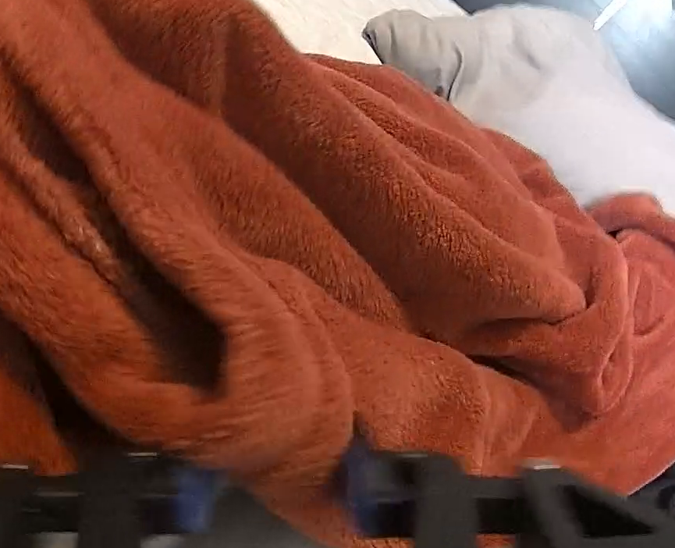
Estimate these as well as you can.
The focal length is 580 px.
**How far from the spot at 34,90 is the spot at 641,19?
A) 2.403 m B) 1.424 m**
A

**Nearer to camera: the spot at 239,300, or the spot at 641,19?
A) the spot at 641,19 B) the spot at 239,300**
B

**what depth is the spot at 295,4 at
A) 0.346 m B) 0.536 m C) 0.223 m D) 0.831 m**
B

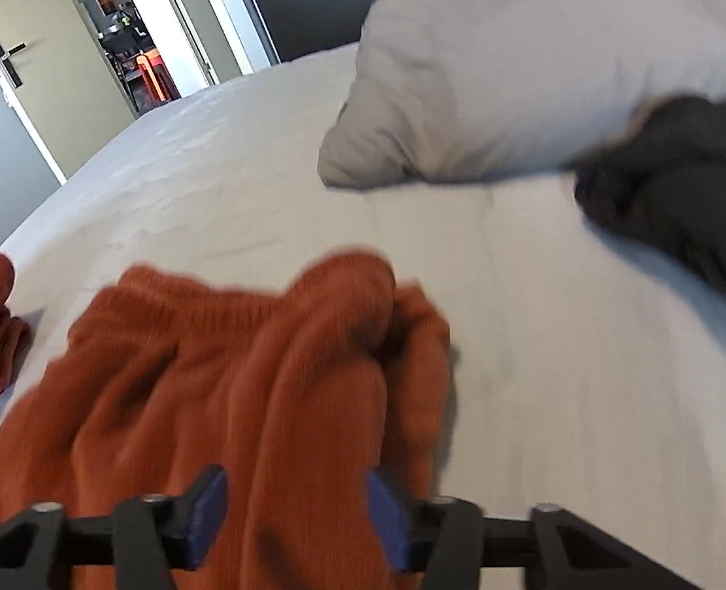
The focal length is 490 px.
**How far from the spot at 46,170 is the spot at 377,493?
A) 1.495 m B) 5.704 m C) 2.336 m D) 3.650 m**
C

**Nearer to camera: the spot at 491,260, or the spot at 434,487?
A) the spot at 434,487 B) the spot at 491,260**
A

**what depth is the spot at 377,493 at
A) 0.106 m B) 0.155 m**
A

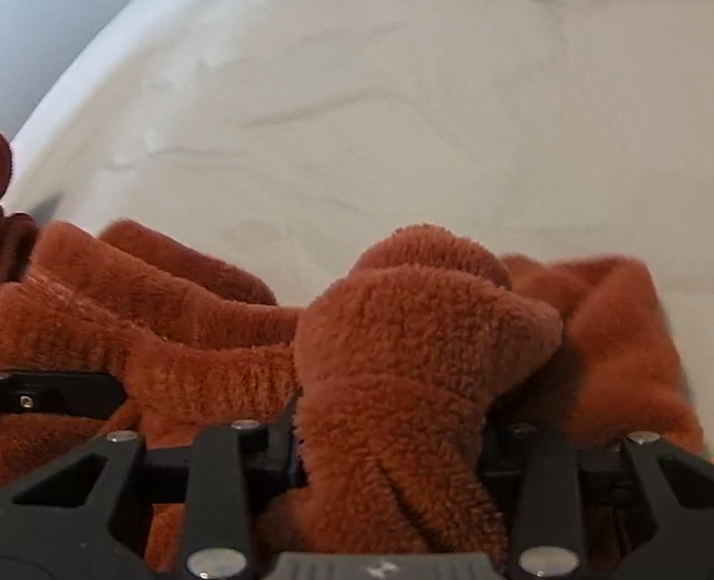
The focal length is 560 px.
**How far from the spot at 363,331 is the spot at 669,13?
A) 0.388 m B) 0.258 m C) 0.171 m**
B

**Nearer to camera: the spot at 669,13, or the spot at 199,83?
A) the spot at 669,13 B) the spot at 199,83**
A

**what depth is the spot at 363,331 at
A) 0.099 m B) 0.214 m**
A

